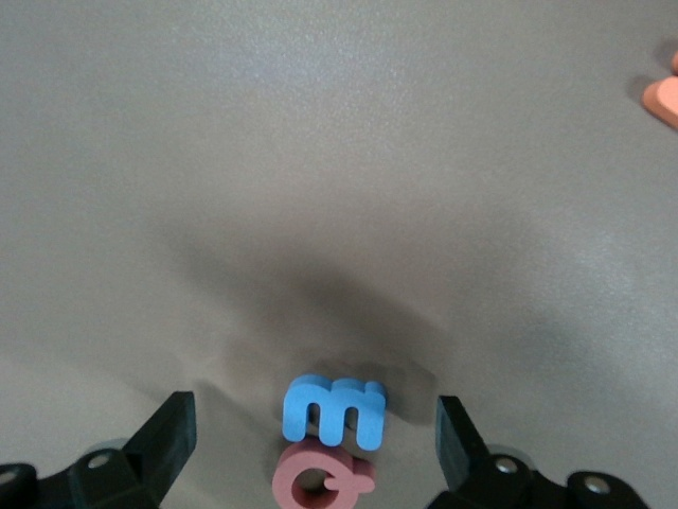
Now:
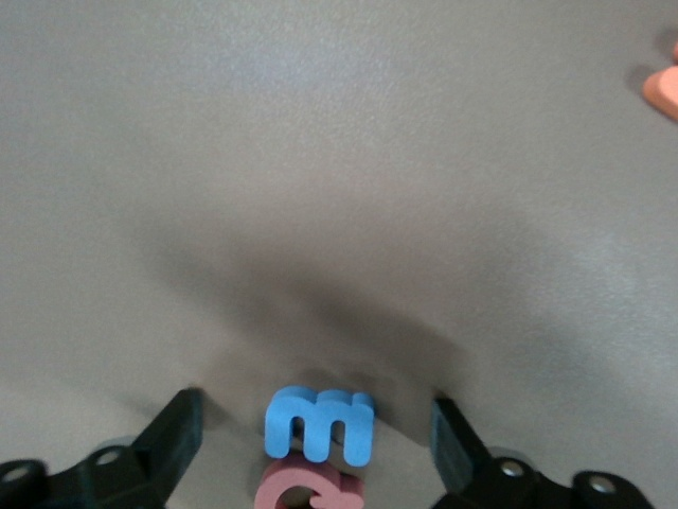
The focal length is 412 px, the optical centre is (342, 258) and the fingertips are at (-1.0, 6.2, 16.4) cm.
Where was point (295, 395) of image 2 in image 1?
[312, 383]
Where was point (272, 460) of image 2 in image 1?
[289, 444]
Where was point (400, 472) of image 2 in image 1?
[409, 457]
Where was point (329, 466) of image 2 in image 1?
[343, 450]
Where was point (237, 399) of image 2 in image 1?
[256, 386]
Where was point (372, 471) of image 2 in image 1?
[383, 455]
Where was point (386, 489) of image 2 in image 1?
[395, 472]
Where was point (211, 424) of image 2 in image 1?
[231, 410]
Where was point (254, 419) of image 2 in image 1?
[273, 405]
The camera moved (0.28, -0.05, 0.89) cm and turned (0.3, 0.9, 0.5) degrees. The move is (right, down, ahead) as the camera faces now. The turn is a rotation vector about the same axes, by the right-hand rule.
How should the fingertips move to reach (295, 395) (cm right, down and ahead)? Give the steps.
Same point in image 1: (312, 383)
Lens distortion: small, but the parallax is too slight for a reliable depth
Depth: about 13.7 cm
Right of the camera = (x - centre x) * depth / focal length = (295 - 342) * 13.7 / 412 = -1.6 cm
Down from the camera = (y - centre y) * depth / focal length = (395 - 258) * 13.7 / 412 = 4.6 cm
Offset = (right, down, depth) - fingertips = (-1.6, 4.6, 13.7) - (-1.0, 6.2, 16.4) = (-0.6, -1.6, -2.7) cm
Between the fingers? no
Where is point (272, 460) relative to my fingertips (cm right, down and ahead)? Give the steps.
Same point in image 1: (289, 444)
Lens distortion: small
With the camera's turn undone = (289, 444) rotated by (-0.3, -0.9, -0.5) degrees = (284, 447)
Parallax in y = 447 - 460 = -13 px
Pixels from centre = 447 - 258 = 189 px
Depth = (focal length * move down - pixels from centre * move ahead) / parallax = (412 * (-0.05) - 189 * 0.89) / (-13) = (-20.6 - 168.21) / (-13) = -188.81 / (-13) = 14.5 cm
Right of the camera = (x - centre x) * depth / focal length = (272 - 342) * 14.5 / 412 = -2.5 cm
Down from the camera = (y - centre y) * depth / focal length = (460 - 258) * 14.5 / 412 = 7.1 cm
Offset = (right, down, depth) - fingertips = (-2.5, 7.1, 14.5) - (-1.0, 6.2, 16.4) = (-1.5, 0.9, -1.9) cm
Between the fingers? yes
